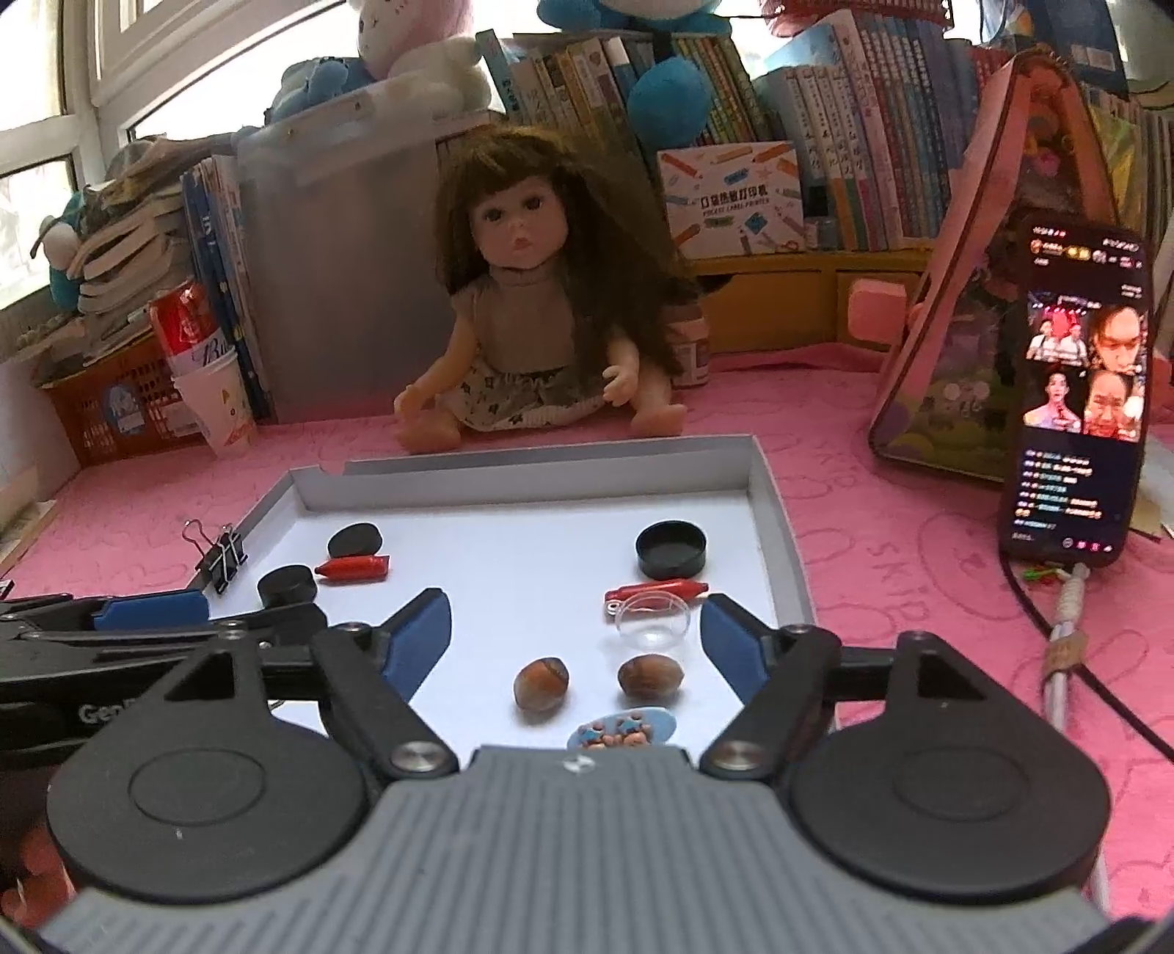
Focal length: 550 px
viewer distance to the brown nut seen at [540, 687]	19.4 cm
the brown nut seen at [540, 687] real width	2.0 cm
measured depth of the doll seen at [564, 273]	36.6 cm
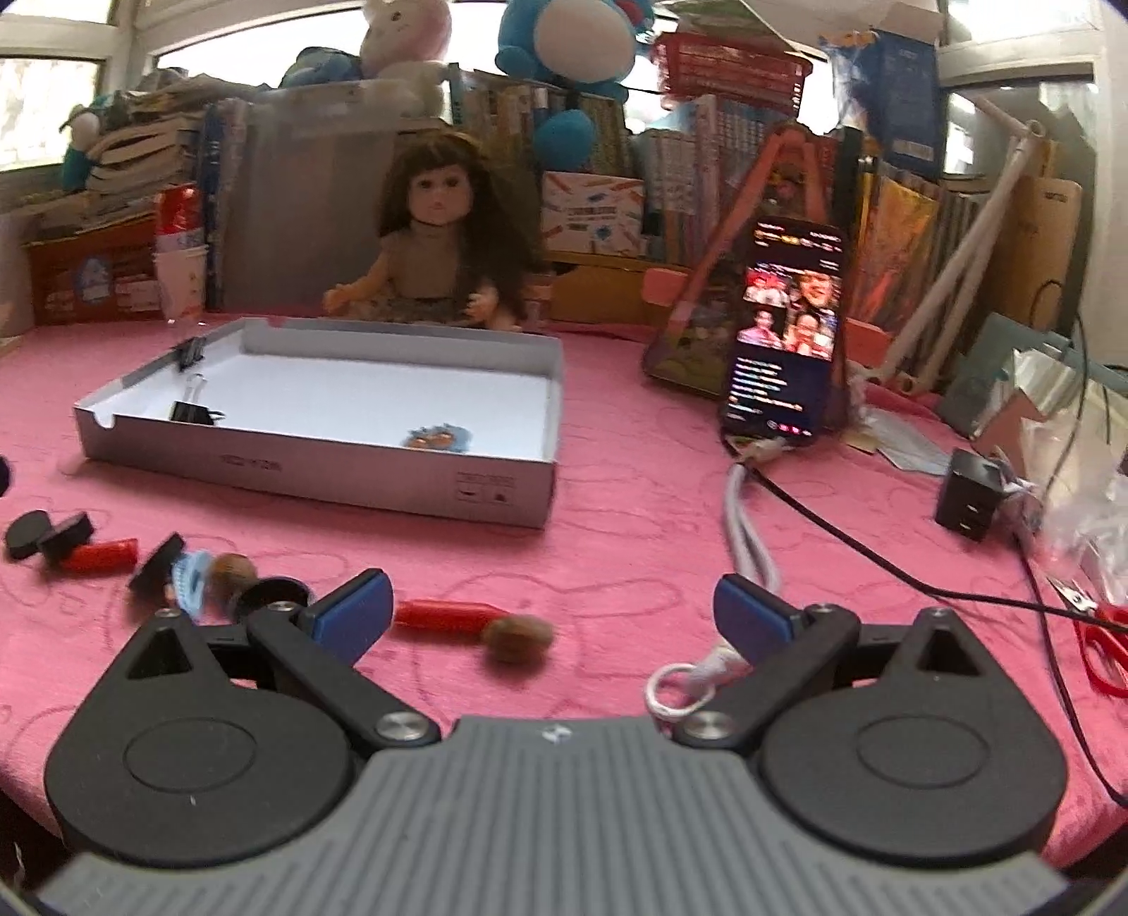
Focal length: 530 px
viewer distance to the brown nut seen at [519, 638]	16.5 cm
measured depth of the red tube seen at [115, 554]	16.3 cm
